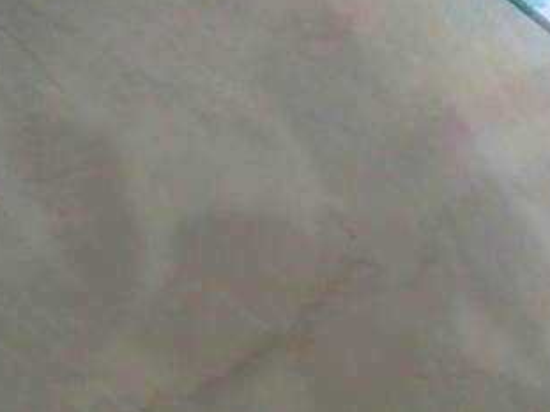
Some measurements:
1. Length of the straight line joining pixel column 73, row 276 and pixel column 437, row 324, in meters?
About 0.198 meters apart.
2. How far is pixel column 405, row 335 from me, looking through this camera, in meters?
The depth is 0.331 meters.
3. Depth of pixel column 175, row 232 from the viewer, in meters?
Depth: 0.258 meters.
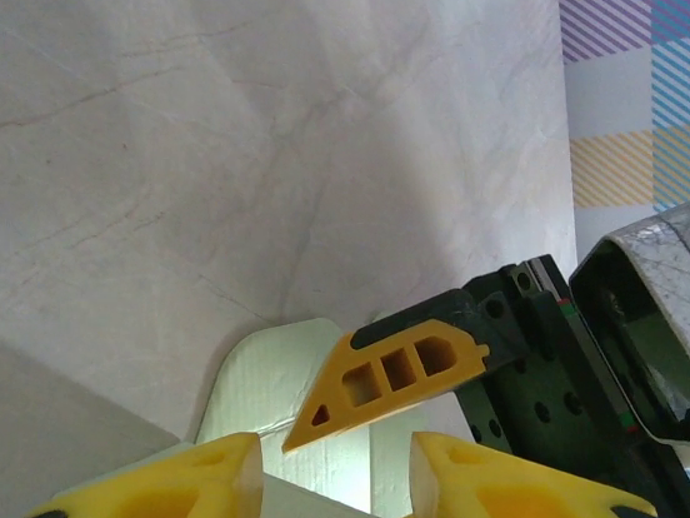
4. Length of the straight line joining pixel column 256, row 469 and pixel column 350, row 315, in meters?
About 0.141 meters apart.
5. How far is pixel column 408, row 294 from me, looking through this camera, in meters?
The depth is 0.267 meters.
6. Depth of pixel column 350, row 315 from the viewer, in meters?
Depth: 0.224 meters.
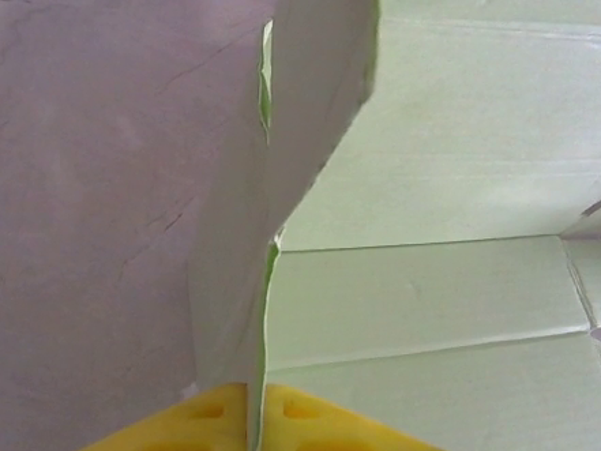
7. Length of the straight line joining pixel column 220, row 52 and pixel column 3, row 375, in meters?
About 0.149 meters apart.
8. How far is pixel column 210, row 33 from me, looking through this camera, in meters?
The depth is 0.225 meters.
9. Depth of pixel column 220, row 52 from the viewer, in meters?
Depth: 0.221 meters.
